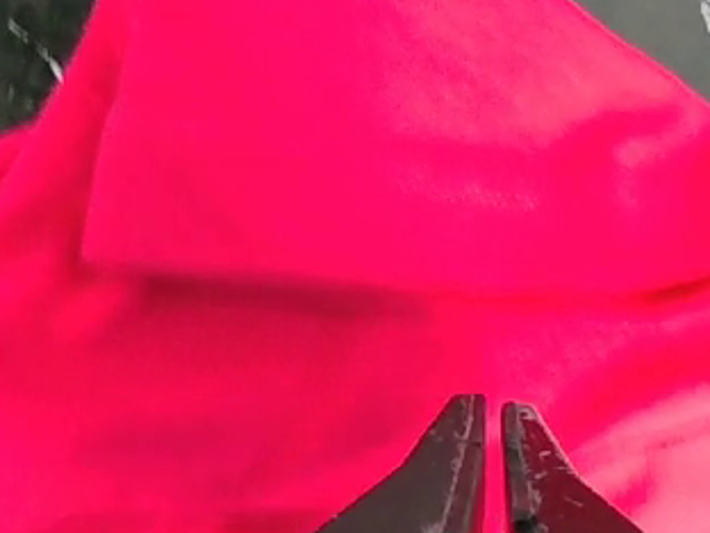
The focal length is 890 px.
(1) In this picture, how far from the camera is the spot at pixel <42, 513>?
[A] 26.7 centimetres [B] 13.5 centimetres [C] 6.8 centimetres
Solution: B
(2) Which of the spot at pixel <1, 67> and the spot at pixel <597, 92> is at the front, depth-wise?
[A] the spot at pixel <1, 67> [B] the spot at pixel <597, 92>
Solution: A
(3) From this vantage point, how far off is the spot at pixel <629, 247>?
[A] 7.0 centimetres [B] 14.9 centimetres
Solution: B
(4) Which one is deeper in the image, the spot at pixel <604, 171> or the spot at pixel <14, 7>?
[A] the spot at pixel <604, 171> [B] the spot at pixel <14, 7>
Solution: A
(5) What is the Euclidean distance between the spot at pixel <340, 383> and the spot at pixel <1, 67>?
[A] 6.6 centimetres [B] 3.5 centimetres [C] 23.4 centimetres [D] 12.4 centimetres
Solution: A
